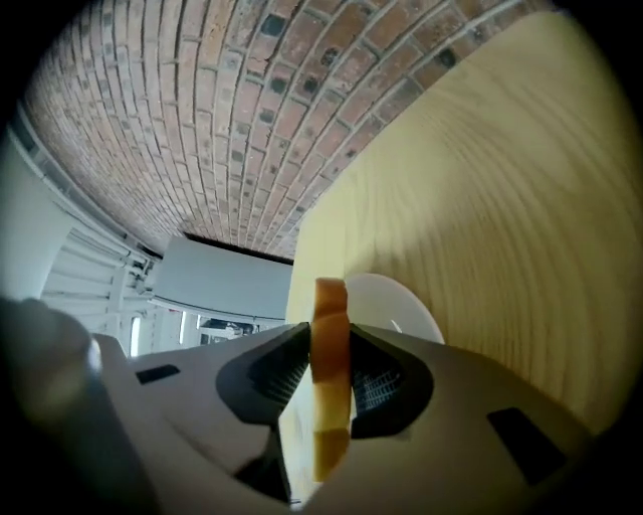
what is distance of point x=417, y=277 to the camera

10.7 cm

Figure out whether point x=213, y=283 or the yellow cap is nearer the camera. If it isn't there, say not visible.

not visible

